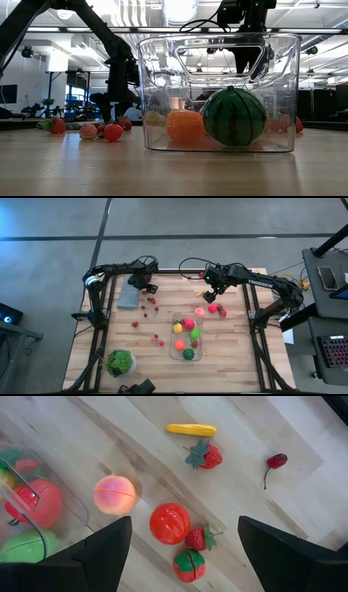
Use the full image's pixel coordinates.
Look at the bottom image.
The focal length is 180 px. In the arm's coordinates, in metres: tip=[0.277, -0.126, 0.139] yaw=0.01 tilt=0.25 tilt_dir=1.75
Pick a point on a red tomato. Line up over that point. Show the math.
Red tomato: pixel (169, 523)
Going straight down, the gripper lands at: (184, 494)
Error right in the image: about -0.020 m
Error up in the image: about -0.032 m
Image right, in the arm's axes = (cos(yaw), sin(yaw)) = (cos(0.01), sin(0.01)) = (1.000, 0.010)
Image up, in the arm's axes = (-sin(yaw), cos(yaw)) = (-0.010, 1.000)
Move = error right * image right + error up * image up = -0.020 * (1.000, 0.010) + (-0.032) * (-0.010, 1.000) = (-0.020, -0.032) m
New position = tip + move = (0.277, -0.126) + (-0.020, -0.032) = (0.257, -0.158) m
Distance to move = sqrt((-0.020)^2 + (-0.032)^2) = 0.038 m
Lined up already (within 0.02 m)? 0.038 >= 0.02, so no
